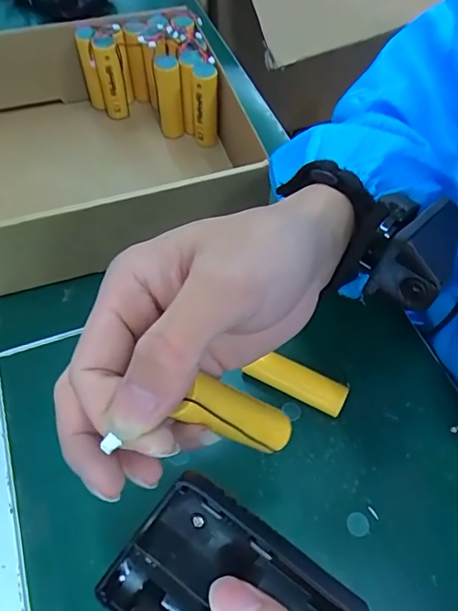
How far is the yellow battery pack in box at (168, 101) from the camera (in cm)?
43.5
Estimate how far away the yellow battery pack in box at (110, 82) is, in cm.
44.9
